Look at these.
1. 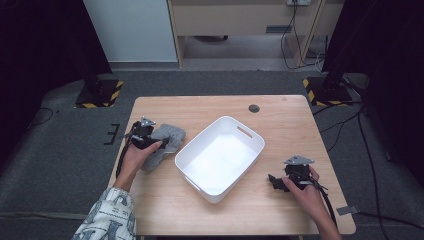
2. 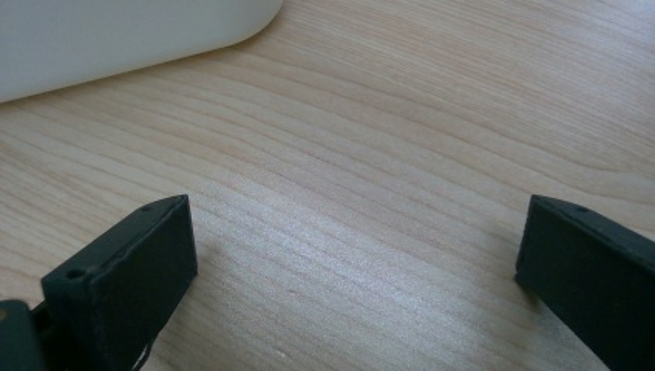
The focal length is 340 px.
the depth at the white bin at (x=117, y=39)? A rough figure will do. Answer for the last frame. Approximately 11 centimetres.
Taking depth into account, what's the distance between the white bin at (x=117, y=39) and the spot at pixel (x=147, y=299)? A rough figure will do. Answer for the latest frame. Approximately 9 centimetres.
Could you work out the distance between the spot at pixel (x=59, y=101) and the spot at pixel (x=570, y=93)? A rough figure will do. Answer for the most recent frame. Approximately 20 centimetres.
